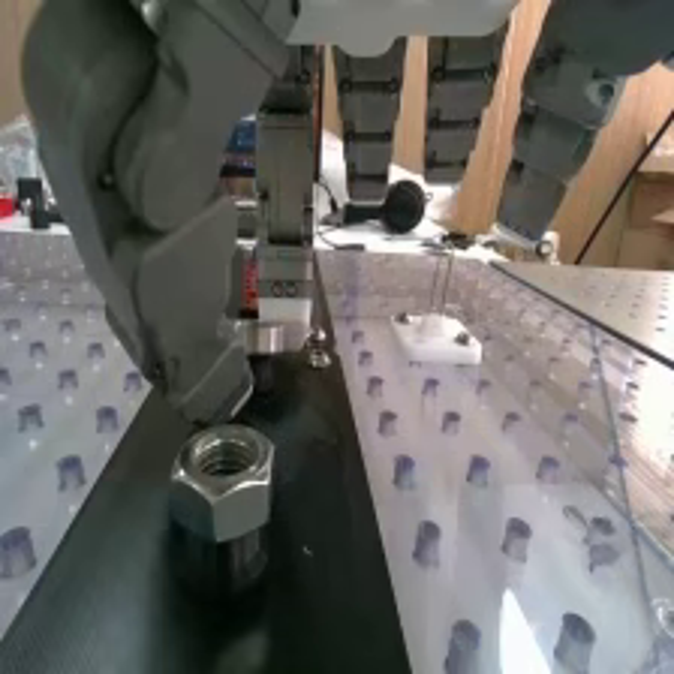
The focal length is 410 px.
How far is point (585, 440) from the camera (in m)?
0.146
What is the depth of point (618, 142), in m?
2.636
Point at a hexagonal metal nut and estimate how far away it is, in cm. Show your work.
Pixel: (221, 479)
Edges: (173, 481), (269, 486)
Apparent size = sqrt((269 - 173)^2 + (486 - 481)^2) = 96 px
Actual size ≈ 1.7 cm
Distance from the camera = focal length * actual size / apparent size = 410 * 1.7 / 96 = 7.3 cm
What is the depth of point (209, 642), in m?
0.068
